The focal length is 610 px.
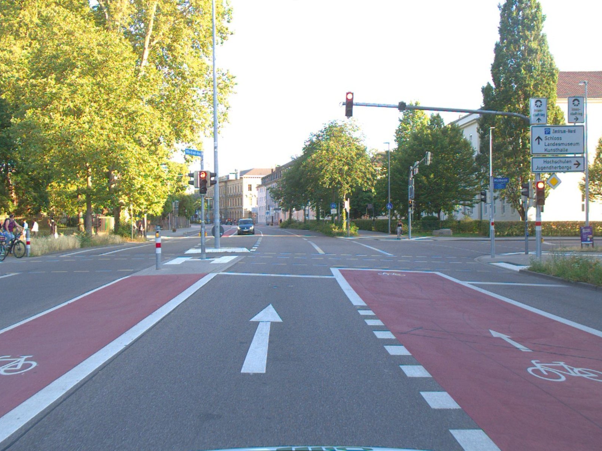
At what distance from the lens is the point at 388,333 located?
331 inches

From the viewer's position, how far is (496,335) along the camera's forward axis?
8317mm

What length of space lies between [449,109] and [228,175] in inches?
1347

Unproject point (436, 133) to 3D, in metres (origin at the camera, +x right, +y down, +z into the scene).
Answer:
(13.11, -8.44, 58.79)

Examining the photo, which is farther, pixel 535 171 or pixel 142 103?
pixel 142 103

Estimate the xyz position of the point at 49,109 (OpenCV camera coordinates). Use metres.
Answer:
(-15.07, -6.62, 36.22)

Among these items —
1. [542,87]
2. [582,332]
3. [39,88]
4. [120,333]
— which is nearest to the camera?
[120,333]

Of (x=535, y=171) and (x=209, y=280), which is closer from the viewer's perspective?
(x=209, y=280)

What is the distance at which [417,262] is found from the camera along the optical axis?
24229mm

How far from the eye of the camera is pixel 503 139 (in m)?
55.0

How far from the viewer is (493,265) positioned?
2362cm

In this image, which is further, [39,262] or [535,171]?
[39,262]

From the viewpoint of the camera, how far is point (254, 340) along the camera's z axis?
763cm

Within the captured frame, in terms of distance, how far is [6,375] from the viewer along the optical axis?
603 centimetres

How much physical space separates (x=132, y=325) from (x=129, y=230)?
42417 mm

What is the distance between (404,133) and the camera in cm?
6705

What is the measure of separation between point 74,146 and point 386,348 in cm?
3262

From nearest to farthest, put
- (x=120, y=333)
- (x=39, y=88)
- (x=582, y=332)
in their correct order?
(x=120, y=333)
(x=582, y=332)
(x=39, y=88)

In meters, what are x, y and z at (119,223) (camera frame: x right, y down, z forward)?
(-14.86, -0.12, 49.55)

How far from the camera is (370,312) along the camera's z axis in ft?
33.9

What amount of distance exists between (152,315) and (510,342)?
208 inches

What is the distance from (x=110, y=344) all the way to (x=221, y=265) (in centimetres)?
1270

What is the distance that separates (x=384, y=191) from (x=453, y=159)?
9753 millimetres
